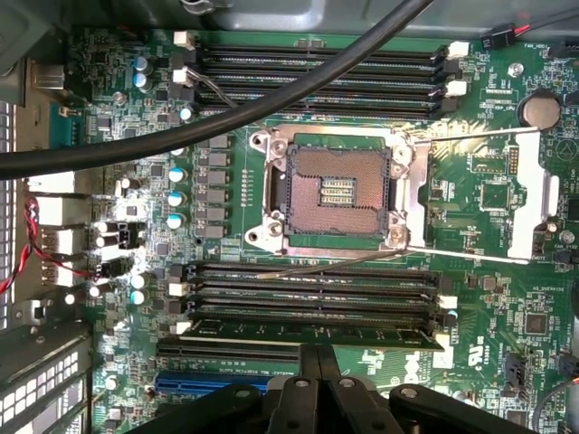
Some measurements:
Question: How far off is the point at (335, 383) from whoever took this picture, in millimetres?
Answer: 104 mm.

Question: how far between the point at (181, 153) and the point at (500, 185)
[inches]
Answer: 7 in.

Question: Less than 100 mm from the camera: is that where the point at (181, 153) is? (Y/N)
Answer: N.

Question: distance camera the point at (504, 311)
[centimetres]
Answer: 21 cm.

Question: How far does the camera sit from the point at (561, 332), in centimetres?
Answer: 21 cm.

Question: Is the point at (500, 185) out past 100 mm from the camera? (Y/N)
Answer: Y.

